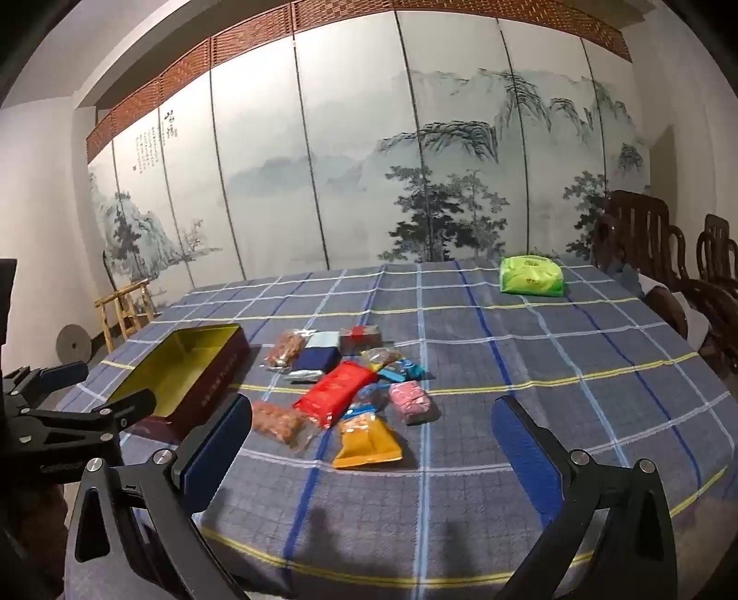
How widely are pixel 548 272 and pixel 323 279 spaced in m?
0.56

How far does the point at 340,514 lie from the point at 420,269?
2.050 feet

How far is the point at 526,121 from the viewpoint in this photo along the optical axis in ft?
3.04

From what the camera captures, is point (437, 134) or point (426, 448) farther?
point (437, 134)

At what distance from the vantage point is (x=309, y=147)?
110.7 cm

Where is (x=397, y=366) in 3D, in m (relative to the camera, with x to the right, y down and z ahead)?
(0.033, 0.067, 0.348)

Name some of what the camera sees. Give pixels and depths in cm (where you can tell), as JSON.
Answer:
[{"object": "table", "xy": [508, 462]}, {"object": "yellow pouch", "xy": [367, 441], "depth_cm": 24.2}, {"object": "tin", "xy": [185, 374], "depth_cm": 41.8}, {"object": "green tissue pack", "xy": [531, 275], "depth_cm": 49.6}]

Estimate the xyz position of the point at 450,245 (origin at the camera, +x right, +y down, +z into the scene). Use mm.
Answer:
(361, -301, 1218)

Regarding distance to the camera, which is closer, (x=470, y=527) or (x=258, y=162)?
(x=470, y=527)

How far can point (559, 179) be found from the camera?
3.354ft

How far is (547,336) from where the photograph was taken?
38.0cm

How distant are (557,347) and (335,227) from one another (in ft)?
3.64

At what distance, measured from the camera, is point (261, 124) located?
107.0cm

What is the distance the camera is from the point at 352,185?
1.17 m

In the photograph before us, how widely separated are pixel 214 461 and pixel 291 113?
1.40 metres

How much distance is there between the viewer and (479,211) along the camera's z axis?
1142 mm

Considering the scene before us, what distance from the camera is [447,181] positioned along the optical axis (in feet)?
3.59

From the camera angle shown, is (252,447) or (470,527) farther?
(252,447)
